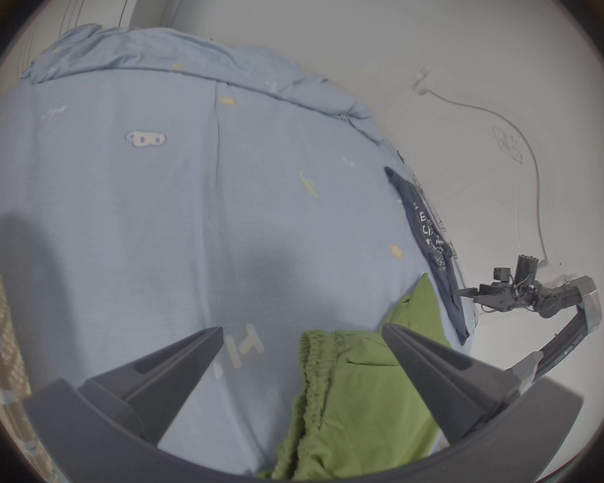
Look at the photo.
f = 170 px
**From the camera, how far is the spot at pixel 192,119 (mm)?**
196

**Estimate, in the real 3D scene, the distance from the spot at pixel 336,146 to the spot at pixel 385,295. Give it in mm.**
371

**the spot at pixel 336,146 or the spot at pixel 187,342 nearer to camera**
spot at pixel 187,342

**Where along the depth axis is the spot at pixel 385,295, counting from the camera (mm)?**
247

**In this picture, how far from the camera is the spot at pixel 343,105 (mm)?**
551

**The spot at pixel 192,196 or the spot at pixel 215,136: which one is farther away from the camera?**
spot at pixel 215,136

